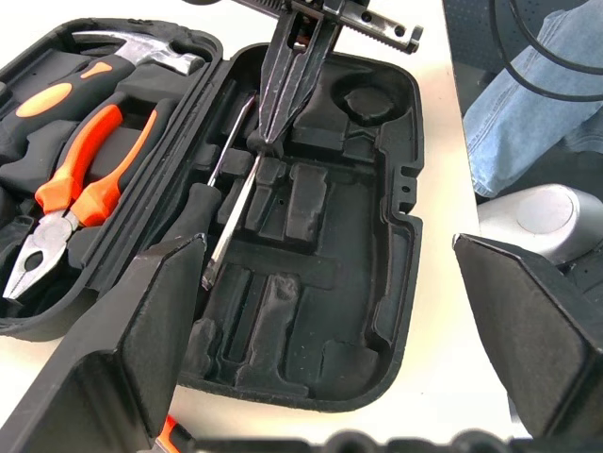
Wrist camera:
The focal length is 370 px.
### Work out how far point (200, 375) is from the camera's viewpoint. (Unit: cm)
15.2

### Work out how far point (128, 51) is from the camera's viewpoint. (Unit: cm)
27.8

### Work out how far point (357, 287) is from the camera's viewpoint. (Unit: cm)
19.9

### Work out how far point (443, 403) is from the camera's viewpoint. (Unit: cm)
17.5

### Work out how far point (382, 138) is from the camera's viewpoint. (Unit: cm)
23.8

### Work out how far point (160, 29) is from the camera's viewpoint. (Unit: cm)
29.1

